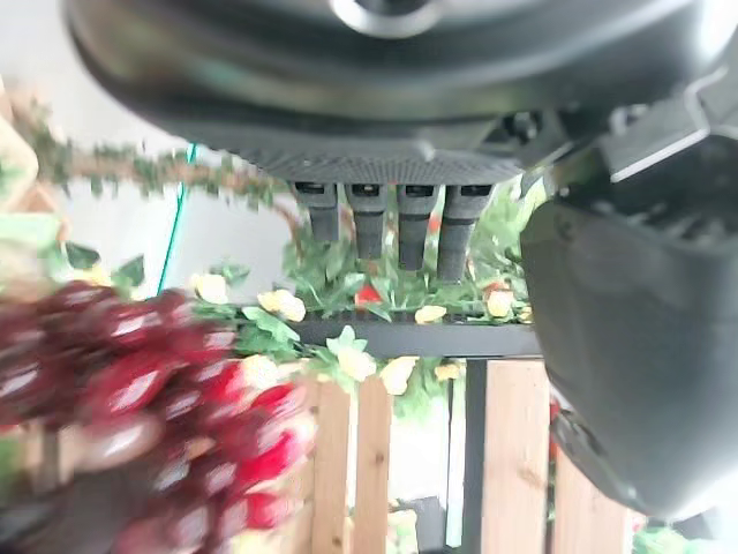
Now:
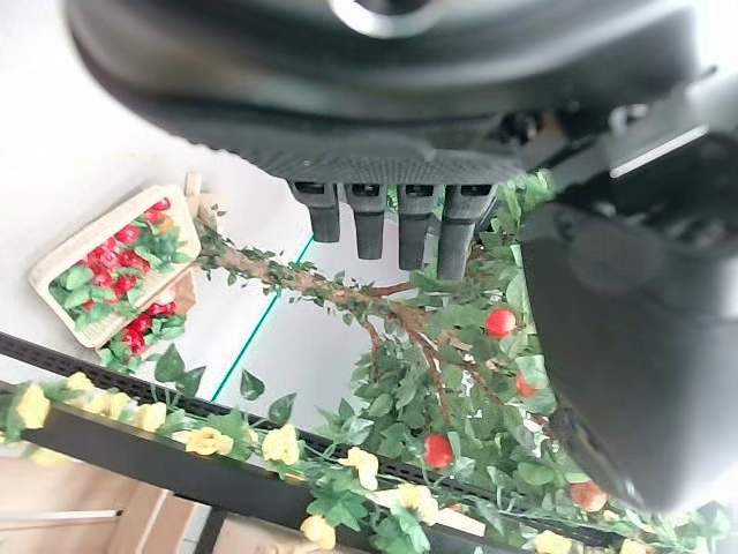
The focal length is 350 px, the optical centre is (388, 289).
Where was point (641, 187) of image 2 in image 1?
on the gripper
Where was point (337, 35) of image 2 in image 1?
on the gripper
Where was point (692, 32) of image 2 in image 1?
on the gripper
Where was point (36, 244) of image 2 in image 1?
out of view
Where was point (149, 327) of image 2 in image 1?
hidden
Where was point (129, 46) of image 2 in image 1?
on the gripper
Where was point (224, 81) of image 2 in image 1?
on the gripper
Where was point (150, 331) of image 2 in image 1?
hidden
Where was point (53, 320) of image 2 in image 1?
out of view
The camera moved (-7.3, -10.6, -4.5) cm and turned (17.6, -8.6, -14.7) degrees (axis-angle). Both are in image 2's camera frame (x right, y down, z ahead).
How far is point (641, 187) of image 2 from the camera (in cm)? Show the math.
In image 1: it moves with the camera, so can't triangulate
Depth by eye ≈ 5.5 cm
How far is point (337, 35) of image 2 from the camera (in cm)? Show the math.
In image 1: it moves with the camera, so can't triangulate
Depth by eye ≈ 4.3 cm
